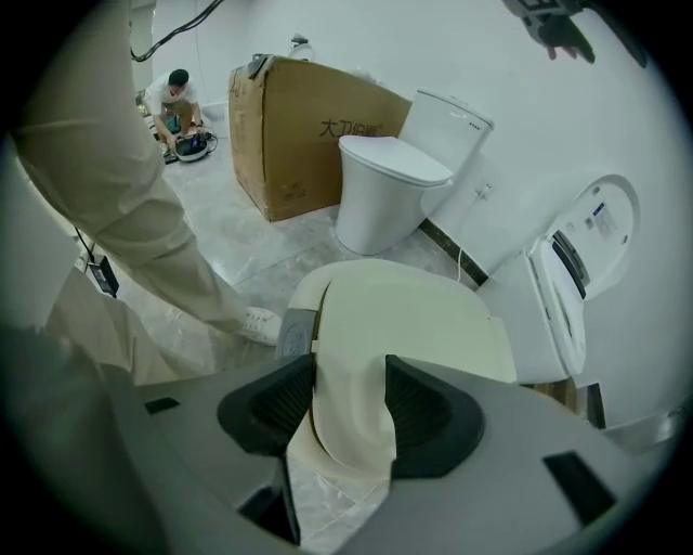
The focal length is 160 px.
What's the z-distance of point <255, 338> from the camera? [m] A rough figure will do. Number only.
0.42
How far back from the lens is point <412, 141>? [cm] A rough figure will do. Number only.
59
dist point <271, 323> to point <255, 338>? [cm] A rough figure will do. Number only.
7
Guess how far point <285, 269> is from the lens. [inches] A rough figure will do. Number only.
23
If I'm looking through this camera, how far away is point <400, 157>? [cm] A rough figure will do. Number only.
44
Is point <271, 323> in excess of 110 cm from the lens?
Nope
